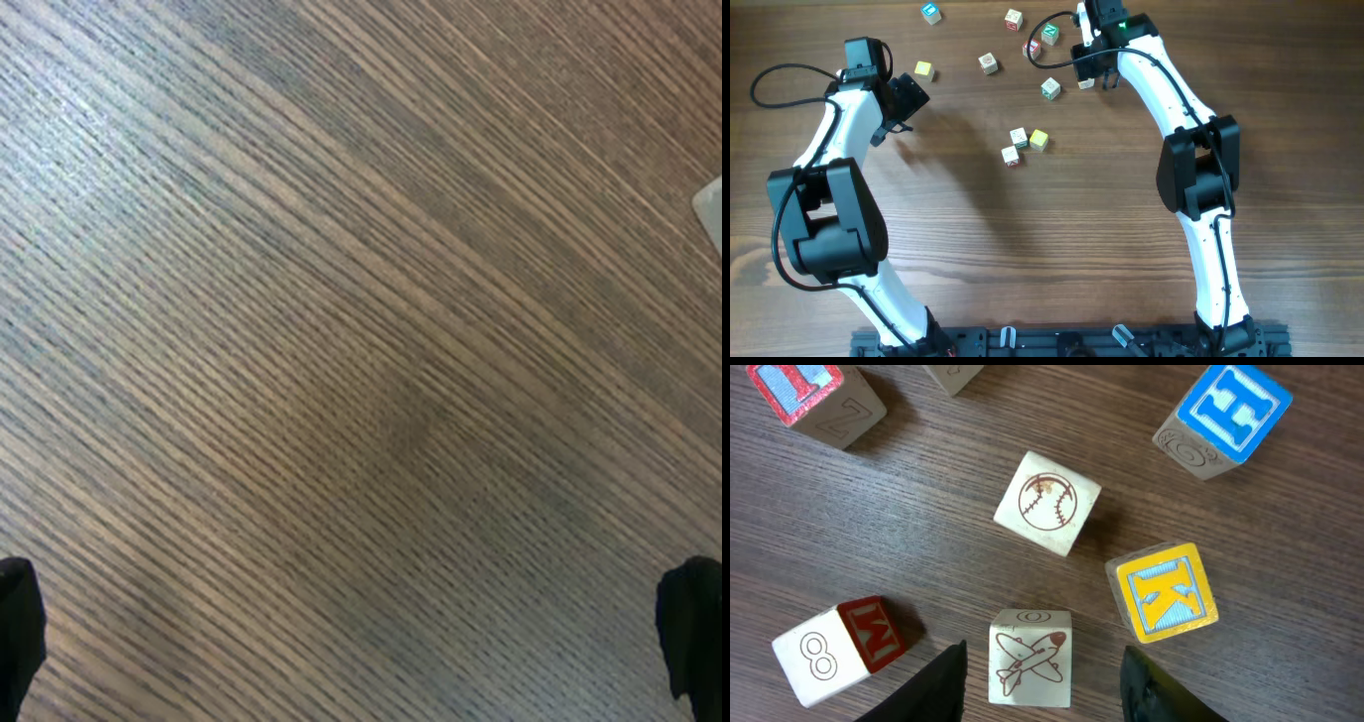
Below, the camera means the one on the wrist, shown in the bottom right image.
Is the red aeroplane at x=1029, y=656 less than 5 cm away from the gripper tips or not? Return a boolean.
true
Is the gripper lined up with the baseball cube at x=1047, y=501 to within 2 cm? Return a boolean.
false
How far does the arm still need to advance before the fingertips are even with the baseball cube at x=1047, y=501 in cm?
3.9 cm
